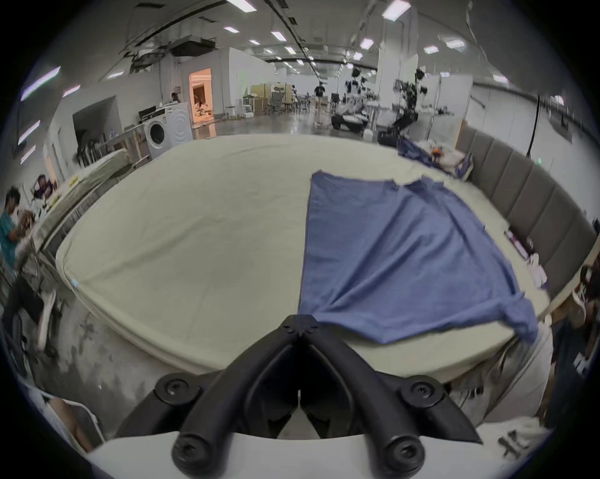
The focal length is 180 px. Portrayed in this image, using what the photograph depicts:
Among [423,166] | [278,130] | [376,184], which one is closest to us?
[376,184]

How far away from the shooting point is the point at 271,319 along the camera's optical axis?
0.694ft

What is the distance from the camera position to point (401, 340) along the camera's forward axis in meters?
0.188

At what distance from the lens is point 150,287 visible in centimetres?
22.3

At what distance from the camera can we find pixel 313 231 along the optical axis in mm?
336

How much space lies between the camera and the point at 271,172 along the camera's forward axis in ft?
1.725

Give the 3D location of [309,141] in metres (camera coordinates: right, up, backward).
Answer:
(0.051, 0.517, -0.844)

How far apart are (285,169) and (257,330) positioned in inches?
19.32

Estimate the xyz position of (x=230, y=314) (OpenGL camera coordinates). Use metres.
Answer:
(-0.092, -0.100, -0.212)

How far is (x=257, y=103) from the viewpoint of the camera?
5227 mm

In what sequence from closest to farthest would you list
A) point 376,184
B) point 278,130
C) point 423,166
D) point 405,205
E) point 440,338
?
point 440,338 < point 405,205 < point 376,184 < point 423,166 < point 278,130

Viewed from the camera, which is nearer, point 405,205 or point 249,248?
point 249,248

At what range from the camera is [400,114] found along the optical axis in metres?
1.944

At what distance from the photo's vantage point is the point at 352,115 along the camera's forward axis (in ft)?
11.386

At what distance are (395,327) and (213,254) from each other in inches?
12.07

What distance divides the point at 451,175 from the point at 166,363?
1.312 metres

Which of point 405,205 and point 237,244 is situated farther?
point 405,205

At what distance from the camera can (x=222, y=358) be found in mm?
169

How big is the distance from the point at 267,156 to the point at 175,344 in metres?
0.663

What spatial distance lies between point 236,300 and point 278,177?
0.382 metres

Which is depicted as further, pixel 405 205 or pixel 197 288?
pixel 405 205

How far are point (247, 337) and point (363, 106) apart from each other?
187.65 inches

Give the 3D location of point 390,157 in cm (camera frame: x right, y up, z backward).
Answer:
(45.5, 41.8, -76.7)
